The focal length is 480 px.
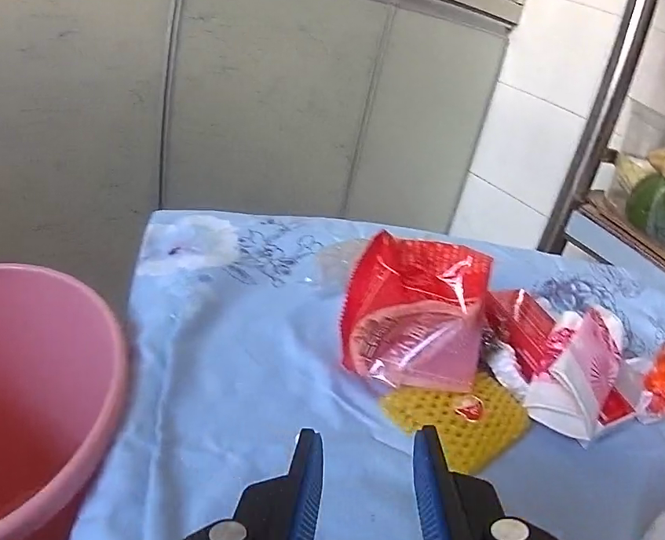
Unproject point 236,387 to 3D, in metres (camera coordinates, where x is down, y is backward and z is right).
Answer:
(0.063, -0.256, -0.053)

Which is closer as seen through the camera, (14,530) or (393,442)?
(14,530)

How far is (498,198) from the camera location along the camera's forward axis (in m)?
1.139

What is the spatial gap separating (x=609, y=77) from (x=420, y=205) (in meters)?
0.680

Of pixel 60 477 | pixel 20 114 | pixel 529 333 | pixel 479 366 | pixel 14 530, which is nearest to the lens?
pixel 14 530

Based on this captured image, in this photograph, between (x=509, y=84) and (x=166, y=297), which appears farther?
(x=509, y=84)

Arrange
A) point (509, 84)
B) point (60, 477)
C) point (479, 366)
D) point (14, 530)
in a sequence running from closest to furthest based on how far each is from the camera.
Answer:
point (14, 530) < point (60, 477) < point (479, 366) < point (509, 84)

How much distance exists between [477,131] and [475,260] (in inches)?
38.47

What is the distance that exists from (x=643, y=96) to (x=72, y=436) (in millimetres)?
1062

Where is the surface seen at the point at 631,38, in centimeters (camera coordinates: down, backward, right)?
(-29.7, -46.1, 35.4)

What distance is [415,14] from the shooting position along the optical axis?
83.8cm

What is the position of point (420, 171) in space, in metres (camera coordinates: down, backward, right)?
(-0.231, -1.095, 0.200)

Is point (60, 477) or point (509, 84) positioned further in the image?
point (509, 84)

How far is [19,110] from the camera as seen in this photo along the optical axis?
21.32 inches

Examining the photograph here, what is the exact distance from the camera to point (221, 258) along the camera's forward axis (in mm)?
341

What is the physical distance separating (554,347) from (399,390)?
0.117 metres

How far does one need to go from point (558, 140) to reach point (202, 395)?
99.5cm

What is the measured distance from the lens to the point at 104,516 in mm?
166

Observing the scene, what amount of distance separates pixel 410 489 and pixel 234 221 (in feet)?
0.834

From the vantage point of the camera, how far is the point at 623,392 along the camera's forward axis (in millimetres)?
276

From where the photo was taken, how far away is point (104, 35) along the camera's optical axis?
0.564 metres

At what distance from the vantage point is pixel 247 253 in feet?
1.190

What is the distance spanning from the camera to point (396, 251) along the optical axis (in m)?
0.249
